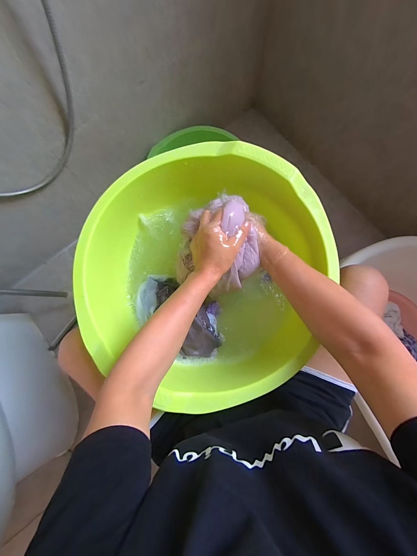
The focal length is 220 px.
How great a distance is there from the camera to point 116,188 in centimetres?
40.2

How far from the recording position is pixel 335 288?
12.02 inches

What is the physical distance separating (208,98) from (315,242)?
2.389 feet

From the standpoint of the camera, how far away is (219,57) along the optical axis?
68.3 centimetres

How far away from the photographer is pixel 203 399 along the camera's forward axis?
344 mm

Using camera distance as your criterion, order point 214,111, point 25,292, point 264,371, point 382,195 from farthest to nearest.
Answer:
1. point 214,111
2. point 382,195
3. point 25,292
4. point 264,371

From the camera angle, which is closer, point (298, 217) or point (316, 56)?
point (298, 217)

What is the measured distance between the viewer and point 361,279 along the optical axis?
0.437 meters

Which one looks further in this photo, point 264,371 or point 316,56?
point 316,56

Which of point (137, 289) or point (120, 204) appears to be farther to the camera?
point (137, 289)

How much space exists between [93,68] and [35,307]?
830mm

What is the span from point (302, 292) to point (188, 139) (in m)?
0.719

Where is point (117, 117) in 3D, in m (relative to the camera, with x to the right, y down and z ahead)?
(-0.263, -0.460, 0.634)

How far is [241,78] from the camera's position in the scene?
82.3cm

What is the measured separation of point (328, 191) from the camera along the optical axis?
874mm

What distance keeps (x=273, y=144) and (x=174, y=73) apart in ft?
1.591

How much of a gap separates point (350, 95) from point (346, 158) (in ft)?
0.612

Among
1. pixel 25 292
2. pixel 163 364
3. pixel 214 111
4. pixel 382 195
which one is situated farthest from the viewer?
pixel 214 111

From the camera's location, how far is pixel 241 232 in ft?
1.209

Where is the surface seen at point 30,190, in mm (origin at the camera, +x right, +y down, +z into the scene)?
(-506, -250, 626)

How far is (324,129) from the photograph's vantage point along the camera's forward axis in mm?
769

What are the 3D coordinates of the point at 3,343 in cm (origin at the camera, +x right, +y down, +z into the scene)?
(-63.8, 20.3, 68.4)
